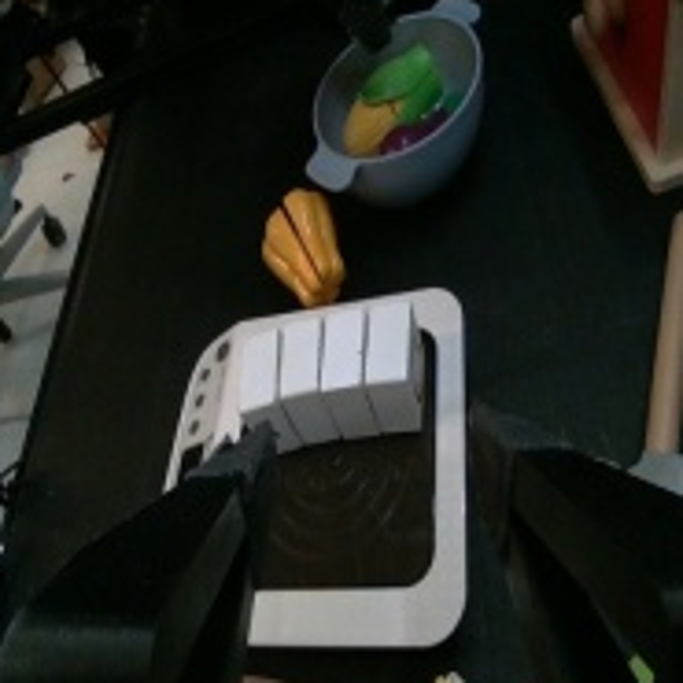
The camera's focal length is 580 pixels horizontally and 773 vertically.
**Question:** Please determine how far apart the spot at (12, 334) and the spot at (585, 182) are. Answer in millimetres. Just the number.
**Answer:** 1678

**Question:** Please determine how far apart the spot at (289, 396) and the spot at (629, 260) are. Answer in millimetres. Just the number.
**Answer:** 217

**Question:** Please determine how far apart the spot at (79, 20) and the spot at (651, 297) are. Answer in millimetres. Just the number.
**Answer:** 671

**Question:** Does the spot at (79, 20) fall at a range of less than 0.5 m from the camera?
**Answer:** no

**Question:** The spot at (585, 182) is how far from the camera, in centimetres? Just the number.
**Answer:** 39.8

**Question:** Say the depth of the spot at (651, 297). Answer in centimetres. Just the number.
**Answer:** 33.8

